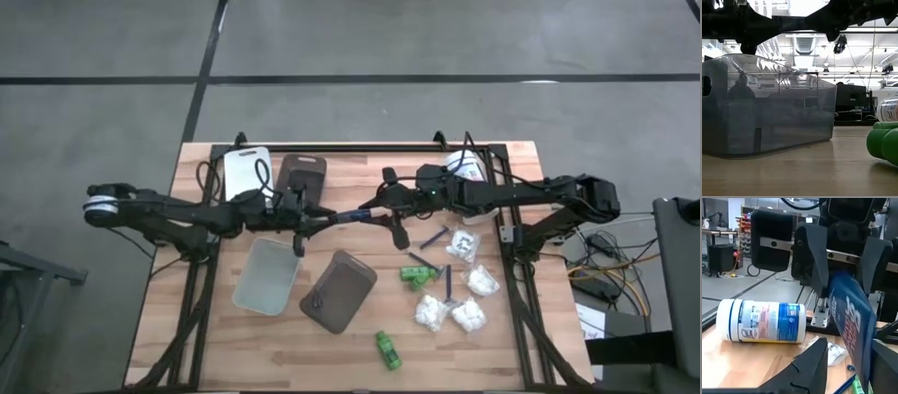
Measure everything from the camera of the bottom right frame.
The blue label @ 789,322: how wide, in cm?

Somewhere near 4.9 cm.

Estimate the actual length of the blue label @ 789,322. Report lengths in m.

close to 0.096 m

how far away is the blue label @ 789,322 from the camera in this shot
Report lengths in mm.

That's 501 mm.

